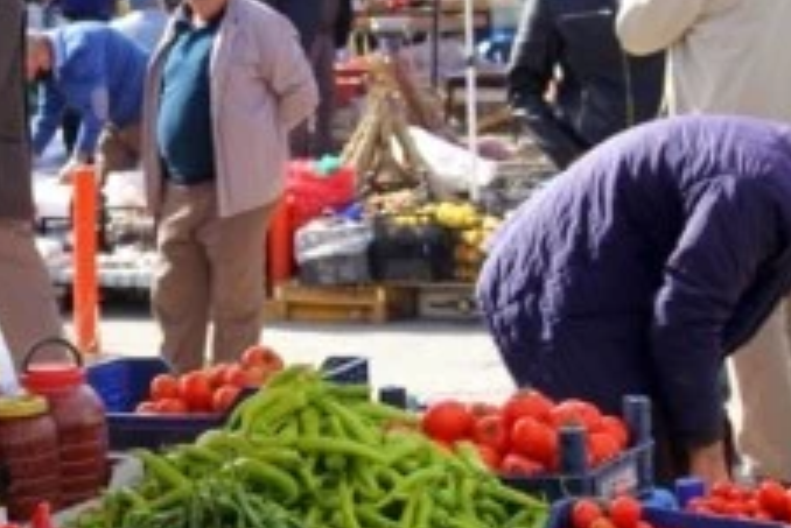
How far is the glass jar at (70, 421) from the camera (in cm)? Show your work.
Edge pixels: (45, 338), (93, 497)
Physical size ~ 32.2 cm
Apparent size = sqrt((93 - 45)**2 + (497 - 338)**2) = 166 px
Focal length ~ 2640 px
Distance = focal length * physical size / apparent size = 2640 * 32.2 / 166 = 512.1 cm
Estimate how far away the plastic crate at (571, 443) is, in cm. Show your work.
Edge pixels: (506, 480), (655, 467)
Physical size ~ 29.9 cm
Apparent size = sqrt((655 - 506)**2 + (480 - 467)**2) = 150 px
Distance = focal length * physical size / apparent size = 2640 * 29.9 / 150 = 526.2 cm
